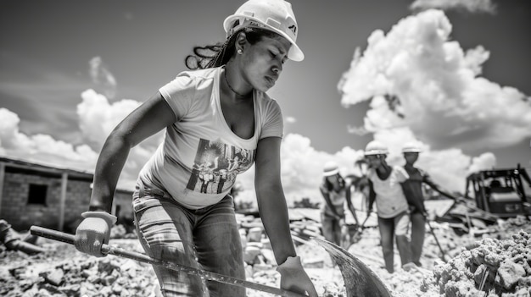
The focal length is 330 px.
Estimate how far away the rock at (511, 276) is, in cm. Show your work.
Edges: (520, 264), (500, 285)
Real size ≈ 14.7 cm
Size in the image = √((520 − 500)² + (285 − 264)²) = 29 px
Depth = focal length × real size / size in the image = 330 × 14.7 / 29 = 167.3 cm
